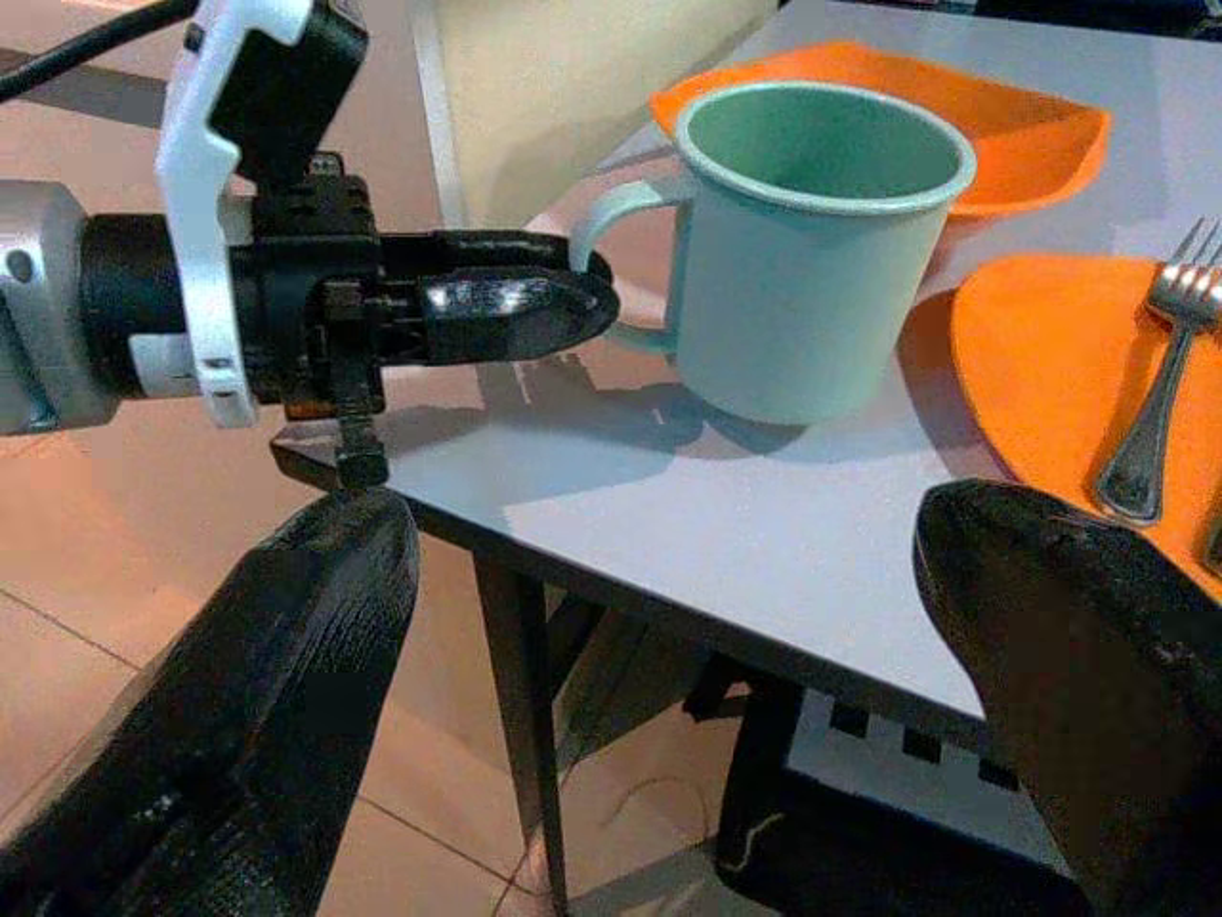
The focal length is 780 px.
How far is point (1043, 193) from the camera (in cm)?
30.3
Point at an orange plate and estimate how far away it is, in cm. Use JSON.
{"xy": [1041, 144], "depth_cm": 34.9}
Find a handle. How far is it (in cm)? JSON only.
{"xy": [676, 190], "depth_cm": 21.5}
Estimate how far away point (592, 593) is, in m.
0.236
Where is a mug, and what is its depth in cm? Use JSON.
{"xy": [770, 214], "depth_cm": 20.1}
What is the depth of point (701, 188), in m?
0.212
